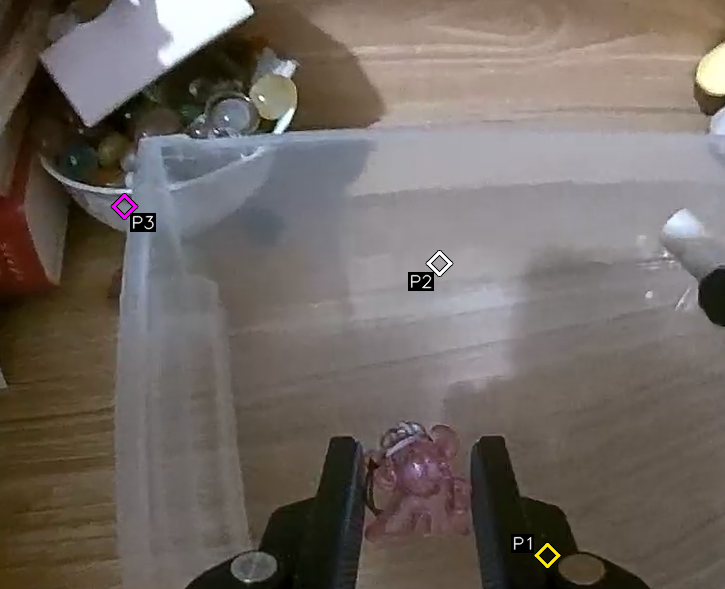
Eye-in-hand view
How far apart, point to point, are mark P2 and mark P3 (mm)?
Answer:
121 mm
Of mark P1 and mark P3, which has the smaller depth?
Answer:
Mark P1
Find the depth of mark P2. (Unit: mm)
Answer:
231 mm
